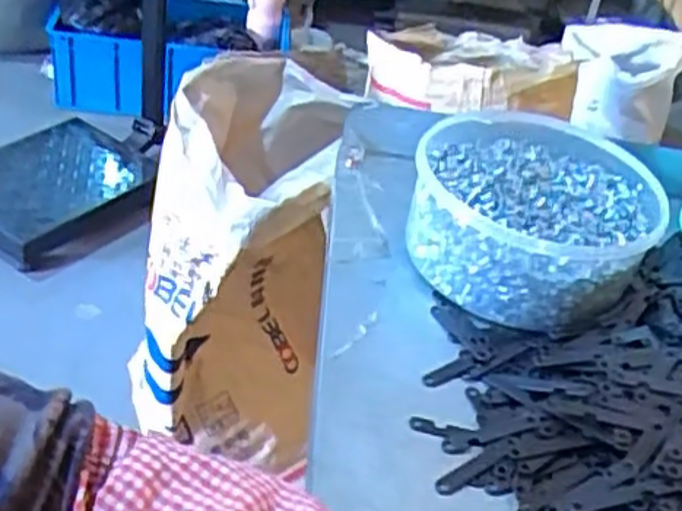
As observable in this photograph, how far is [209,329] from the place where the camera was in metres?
1.289

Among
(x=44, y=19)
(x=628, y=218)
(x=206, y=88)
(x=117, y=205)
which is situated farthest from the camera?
(x=44, y=19)

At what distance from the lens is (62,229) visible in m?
1.810

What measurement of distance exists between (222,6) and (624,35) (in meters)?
1.046

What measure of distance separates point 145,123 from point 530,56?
0.863 m

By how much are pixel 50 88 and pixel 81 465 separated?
2056 mm

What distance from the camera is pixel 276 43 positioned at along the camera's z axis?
7.402 ft

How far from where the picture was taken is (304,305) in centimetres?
138.3

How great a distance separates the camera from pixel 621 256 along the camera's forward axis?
511mm

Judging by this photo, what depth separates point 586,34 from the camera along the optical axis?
244.1cm

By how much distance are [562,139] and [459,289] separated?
0.460 ft

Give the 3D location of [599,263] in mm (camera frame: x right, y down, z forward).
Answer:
(146, 5, 510)

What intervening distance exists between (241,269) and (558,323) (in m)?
0.832

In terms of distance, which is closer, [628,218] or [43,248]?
[628,218]

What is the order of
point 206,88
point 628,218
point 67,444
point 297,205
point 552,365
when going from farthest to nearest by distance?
point 206,88
point 297,205
point 628,218
point 552,365
point 67,444

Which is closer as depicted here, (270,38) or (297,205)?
(297,205)

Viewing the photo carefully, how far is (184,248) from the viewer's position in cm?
114.8

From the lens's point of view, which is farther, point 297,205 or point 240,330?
point 240,330

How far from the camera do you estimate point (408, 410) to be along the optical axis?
0.468 m

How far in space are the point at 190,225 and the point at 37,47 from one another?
1.249m

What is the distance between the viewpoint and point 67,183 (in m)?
1.863

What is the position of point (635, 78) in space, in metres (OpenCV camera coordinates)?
(0.737, -0.444, 2.250)

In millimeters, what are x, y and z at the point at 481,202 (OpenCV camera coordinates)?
(85, -32, 540)
